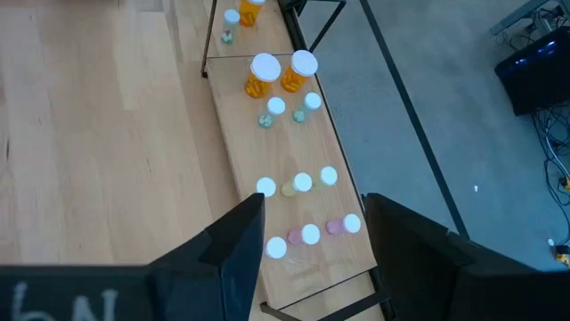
Measured in 3D, the distance from the white cap near (265, 67) to the pink bottle near (347, 224) is 26 centimeters.
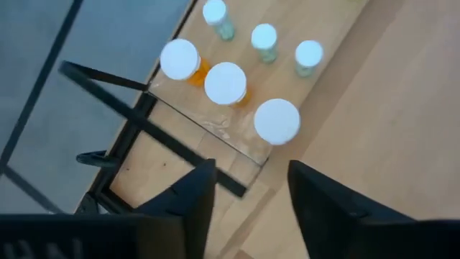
Measured in 3D, the distance from the white cap near (277, 117) to the pale greenish bottle near (264, 32) is 9 centimeters.
